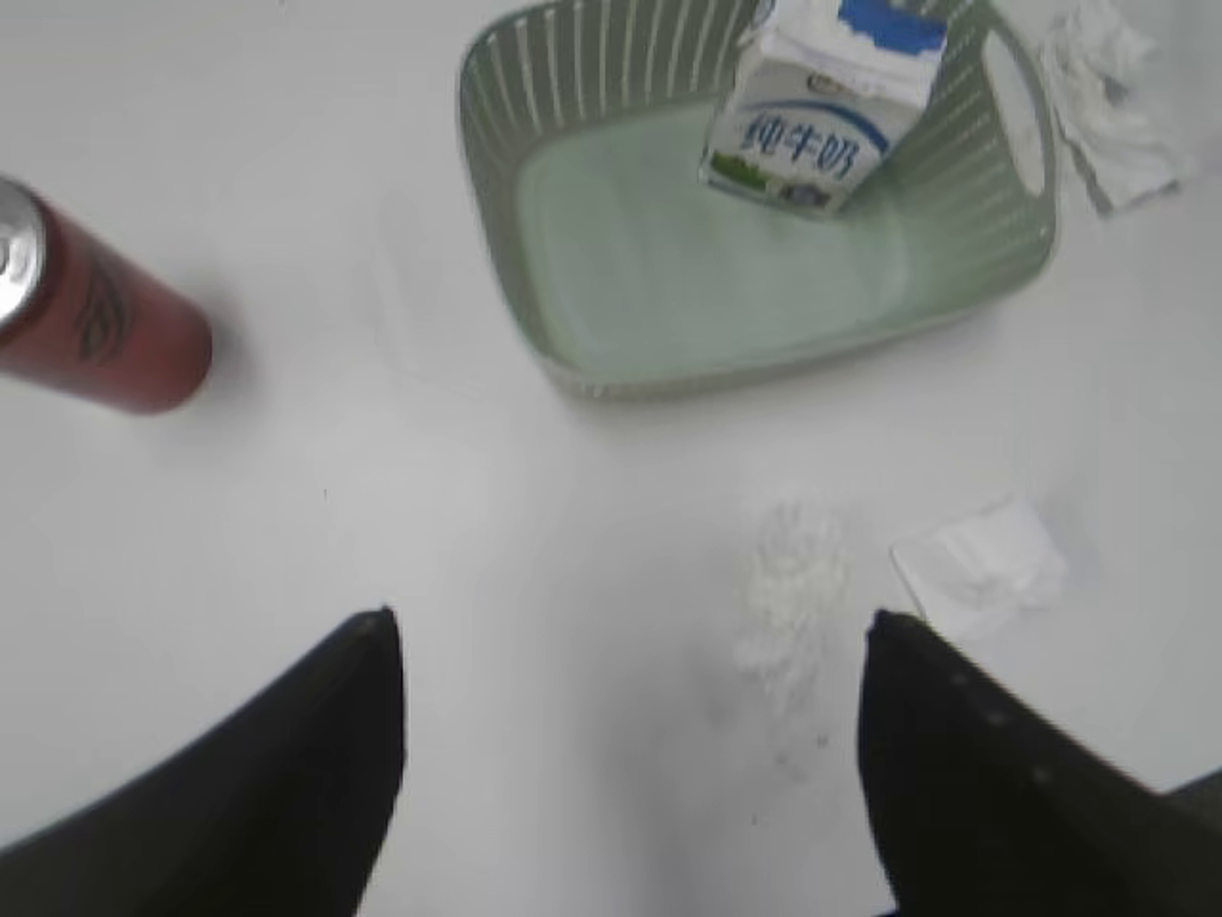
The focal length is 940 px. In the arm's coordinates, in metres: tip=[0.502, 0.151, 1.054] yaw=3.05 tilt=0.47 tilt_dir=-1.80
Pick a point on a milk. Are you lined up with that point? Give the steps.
Milk: pixel (833, 81)
Going straight down, the gripper lands at: (574, 576)
Gap right in the image: about 0.090 m
Gap up in the image: about 0.183 m
Image right, in the arm's axes = (cos(yaw), sin(yaw)) = (cos(3.05), sin(3.05)) = (-0.996, 0.091)
Image up, in the arm's axes = (-sin(yaw), cos(yaw)) = (-0.091, -0.996)
Move = gap right * image right + gap up * image up = 0.090 * (-0.996, 0.091) + 0.183 * (-0.091, -0.996) = (-0.106, -0.174) m
Goal = tip + move = (0.502, 0.151) + (-0.106, -0.174) = (0.396, -0.023) m
Length of the move = sqrt((-0.106)^2 + (-0.174)^2) = 0.204 m
Lined up (within 0.02 m)? 0.204 >= 0.02, so no
